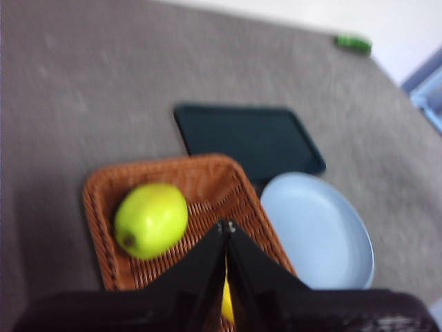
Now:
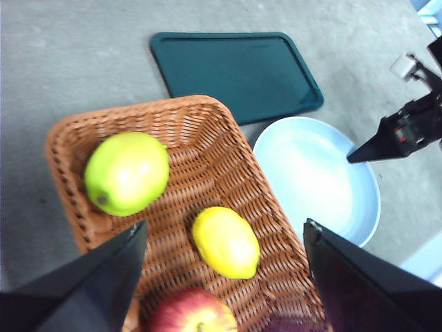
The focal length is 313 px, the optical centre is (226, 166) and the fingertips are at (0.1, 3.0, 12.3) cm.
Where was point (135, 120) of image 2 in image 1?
[160, 173]
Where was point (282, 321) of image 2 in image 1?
out of view
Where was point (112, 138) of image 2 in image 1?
[141, 188]
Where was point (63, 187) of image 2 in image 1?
[96, 228]
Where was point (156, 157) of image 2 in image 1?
[178, 206]
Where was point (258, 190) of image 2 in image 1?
[268, 243]
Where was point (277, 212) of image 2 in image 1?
[285, 263]
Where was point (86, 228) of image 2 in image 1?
[112, 266]
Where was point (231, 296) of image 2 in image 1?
out of view
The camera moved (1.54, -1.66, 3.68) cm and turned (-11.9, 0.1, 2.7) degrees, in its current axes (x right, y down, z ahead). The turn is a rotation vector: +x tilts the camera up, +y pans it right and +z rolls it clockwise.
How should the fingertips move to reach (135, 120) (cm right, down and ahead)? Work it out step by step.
Same point in image 1: (160, 173)
Lens distortion: small
Corrected for the turn = (160, 173) rotated by (11.9, -0.1, -2.7) degrees = (157, 111)
Shift in x = 157 - 135 = 22 px
Pixels from centre = 157 - 226 = -69 px
Depth = (focal length * move right - pixels from centre * move ahead) / shift = (313 * 1.54 - (-69) * 3.68) / 22 = (482.02 - (-253.92)) / 22 = 735.94 / 22 = 33.5 cm
Right of the camera = (x - centre x) * depth / focal length = (135 - 226) * 33.5 / 313 = -9.7 cm
Down from the camera = (y - centre y) * depth / focal length = (120 - 166) * 33.5 / 313 = -4.9 cm
Offset = (right, down, depth) - fingertips = (-9.7, -4.9, 33.5) - (0.1, 3.0, 12.3) = (-9.8, -7.9, 21.2) cm
Is that point where the fingertips would close? no
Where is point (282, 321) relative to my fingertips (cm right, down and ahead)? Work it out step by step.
Same point in image 1: out of view, so can't triangulate
Depth by eye: about 33.7 cm
Right of the camera: about 6.0 cm
Down from the camera: about 16.5 cm
Offset = (right, down, depth) - fingertips = (6.0, 16.5, 33.7) - (0.1, 3.0, 12.3) = (5.9, 13.5, 21.4) cm
Is that point where the fingertips would close? no
